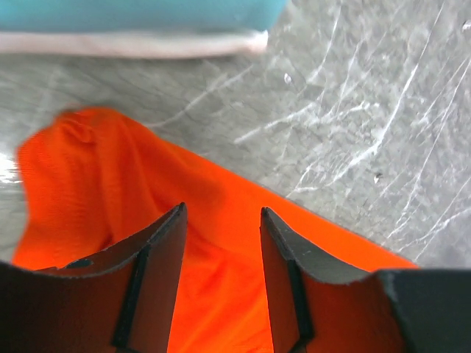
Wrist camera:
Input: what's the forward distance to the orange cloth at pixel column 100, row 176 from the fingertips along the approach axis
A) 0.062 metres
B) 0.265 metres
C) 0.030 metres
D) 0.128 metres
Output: C
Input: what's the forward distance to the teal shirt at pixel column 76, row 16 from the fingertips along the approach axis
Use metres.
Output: 0.017 metres.
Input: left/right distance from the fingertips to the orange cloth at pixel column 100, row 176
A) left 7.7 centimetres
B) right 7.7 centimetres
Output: A
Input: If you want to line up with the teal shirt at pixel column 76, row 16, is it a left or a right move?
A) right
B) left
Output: B
